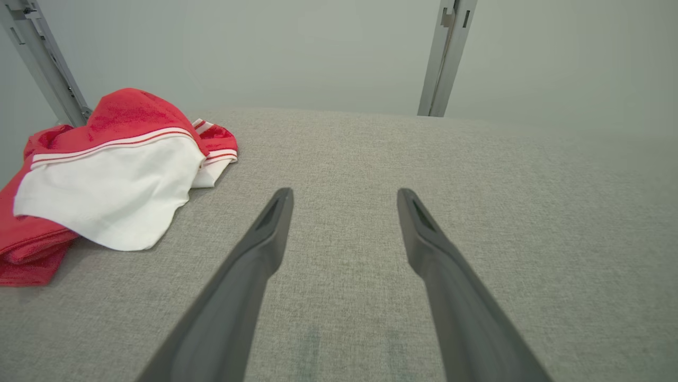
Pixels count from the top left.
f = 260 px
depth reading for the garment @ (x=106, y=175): 21.4 cm
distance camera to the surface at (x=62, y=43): 64.0 cm
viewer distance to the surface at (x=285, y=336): 15.5 cm
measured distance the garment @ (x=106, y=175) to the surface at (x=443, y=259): 27.1 cm
